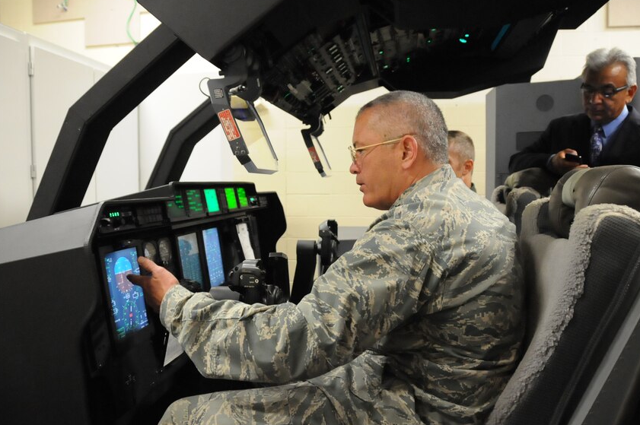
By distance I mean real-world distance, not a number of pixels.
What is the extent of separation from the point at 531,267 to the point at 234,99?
2.92 feet

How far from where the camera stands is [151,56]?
1.34 m

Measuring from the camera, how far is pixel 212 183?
2118 millimetres

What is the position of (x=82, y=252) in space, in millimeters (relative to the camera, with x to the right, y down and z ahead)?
(-546, 91, 1098)

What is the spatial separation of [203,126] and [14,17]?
2.85 meters

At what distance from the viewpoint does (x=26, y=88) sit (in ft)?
8.06

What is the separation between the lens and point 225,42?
1132mm

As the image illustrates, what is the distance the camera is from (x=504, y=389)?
0.96m

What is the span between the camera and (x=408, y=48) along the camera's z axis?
191 centimetres

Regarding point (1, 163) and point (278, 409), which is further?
point (1, 163)

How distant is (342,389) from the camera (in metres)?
1.08

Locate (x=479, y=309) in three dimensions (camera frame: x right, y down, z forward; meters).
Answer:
(0.33, 0.20, 0.99)

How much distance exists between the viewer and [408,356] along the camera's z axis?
3.60 ft

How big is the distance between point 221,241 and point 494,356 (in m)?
1.52

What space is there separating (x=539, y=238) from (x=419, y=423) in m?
0.49

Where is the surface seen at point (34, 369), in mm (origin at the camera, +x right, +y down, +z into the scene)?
(-690, 379, 1153)

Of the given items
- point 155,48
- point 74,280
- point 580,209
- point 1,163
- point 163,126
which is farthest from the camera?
point 163,126

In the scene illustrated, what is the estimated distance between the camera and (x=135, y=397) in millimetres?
1280

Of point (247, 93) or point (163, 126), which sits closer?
point (247, 93)

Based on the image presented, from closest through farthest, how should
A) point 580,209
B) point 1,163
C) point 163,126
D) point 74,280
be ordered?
point 580,209
point 74,280
point 1,163
point 163,126

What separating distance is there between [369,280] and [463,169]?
1.70m

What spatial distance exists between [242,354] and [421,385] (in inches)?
16.4

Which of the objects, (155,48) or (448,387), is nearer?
(448,387)
